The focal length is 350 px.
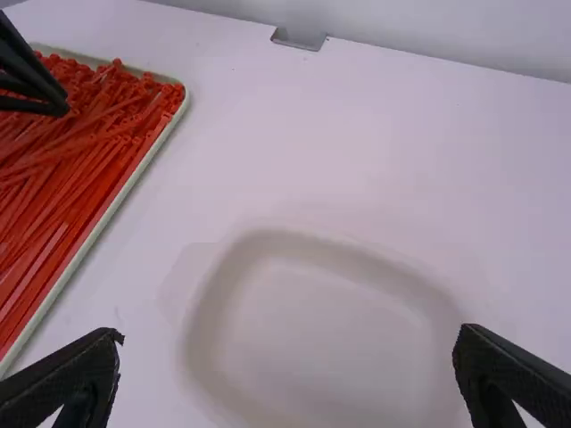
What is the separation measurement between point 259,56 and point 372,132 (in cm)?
17.3

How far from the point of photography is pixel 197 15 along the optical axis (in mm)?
464

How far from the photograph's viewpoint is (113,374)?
0.308 ft

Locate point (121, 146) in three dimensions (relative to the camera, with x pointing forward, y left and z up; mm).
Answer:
(341, 161, 70)

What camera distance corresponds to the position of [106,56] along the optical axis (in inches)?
17.16

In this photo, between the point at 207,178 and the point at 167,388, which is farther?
the point at 207,178

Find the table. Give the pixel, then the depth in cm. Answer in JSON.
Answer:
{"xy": [401, 134], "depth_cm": 35.0}

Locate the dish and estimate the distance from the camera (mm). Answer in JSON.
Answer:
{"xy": [321, 330], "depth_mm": 267}

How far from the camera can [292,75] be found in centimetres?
39.9

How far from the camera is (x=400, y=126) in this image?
0.355 m

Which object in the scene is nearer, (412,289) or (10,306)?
(412,289)

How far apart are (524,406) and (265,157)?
30.4cm

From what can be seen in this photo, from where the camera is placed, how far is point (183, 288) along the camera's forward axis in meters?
0.292

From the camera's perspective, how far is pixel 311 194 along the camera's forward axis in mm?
325

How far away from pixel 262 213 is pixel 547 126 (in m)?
0.293

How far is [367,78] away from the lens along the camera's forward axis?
1.278ft

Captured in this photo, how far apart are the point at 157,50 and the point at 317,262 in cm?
34.3

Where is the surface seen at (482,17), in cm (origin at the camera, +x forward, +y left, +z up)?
(36.3, -20.5, 21.0)

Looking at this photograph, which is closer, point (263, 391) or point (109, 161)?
point (263, 391)
